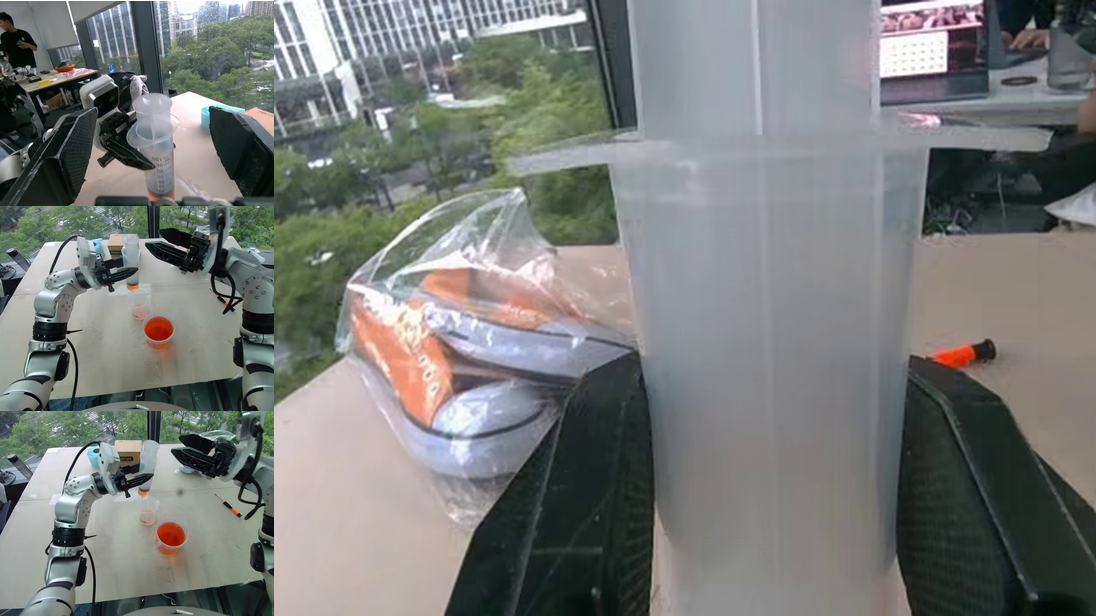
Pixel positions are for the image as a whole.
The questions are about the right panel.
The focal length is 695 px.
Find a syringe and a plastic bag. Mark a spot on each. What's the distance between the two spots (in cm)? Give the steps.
Syringe: at (761, 350), depth ≈ 7.8 cm
Plastic bag: at (473, 350), depth ≈ 36.3 cm
Gap across the image ≈ 12.6 cm
Depth gap = 36.3 - 7.8 = 28.5 cm
Distance = sqrt(gap across the image^2 + depth gap^2) = sqrt(12.6^2 + 28.5^2) = 31.2 cm
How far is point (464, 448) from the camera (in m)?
0.339
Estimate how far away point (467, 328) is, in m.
0.367
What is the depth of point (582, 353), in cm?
36.3
